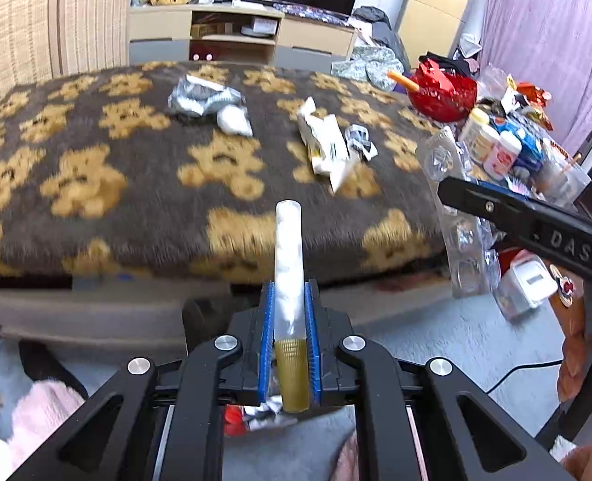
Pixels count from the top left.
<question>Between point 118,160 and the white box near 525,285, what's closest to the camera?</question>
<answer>That would be point 118,160.</answer>
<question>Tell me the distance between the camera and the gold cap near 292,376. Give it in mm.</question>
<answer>I'd estimate 100 millimeters.</answer>
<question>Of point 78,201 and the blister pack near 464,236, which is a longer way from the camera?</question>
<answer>That would be point 78,201.</answer>
